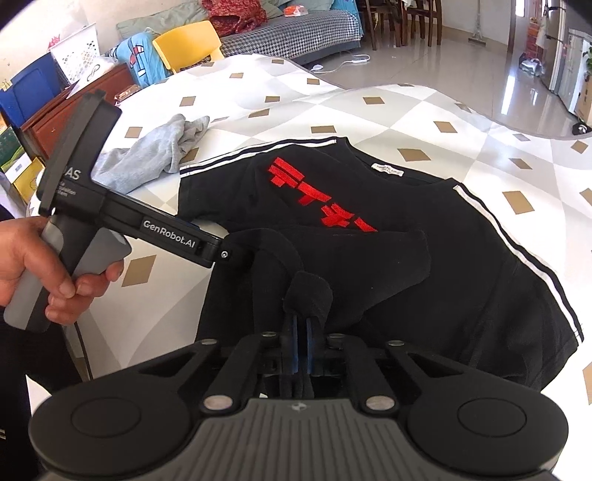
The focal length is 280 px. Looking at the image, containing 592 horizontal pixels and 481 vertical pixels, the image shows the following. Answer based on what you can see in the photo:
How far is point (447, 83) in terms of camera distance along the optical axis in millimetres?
1308

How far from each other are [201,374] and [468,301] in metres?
0.241

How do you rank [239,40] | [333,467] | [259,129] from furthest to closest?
[239,40] → [259,129] → [333,467]

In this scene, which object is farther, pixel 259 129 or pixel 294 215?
pixel 259 129

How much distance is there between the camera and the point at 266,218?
0.318 meters

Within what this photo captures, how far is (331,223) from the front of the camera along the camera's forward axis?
302 mm

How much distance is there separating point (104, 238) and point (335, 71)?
5.698ft

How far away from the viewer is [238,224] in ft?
1.043

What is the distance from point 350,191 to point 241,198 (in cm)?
13.8

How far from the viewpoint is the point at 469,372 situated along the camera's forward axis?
6.2cm

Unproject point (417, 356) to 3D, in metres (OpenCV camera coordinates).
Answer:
(0.038, 0.031, 0.078)

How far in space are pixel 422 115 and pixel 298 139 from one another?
0.979 ft

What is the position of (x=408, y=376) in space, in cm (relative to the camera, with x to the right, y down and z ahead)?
(3.0, 3.2, 6.6)

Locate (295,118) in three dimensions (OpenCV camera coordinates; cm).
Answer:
(-0.5, -27.4, 50.0)

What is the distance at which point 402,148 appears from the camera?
0.387m

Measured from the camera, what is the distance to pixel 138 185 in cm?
41.9

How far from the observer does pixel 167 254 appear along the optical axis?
1.043ft

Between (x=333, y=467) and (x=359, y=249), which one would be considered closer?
(x=333, y=467)

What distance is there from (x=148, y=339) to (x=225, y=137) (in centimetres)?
38.8

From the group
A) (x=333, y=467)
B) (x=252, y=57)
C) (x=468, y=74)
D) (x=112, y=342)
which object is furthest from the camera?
(x=468, y=74)

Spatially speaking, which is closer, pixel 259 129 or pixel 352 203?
pixel 352 203

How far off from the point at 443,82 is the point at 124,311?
1.941 m

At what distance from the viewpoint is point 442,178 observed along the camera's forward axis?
1.077 ft
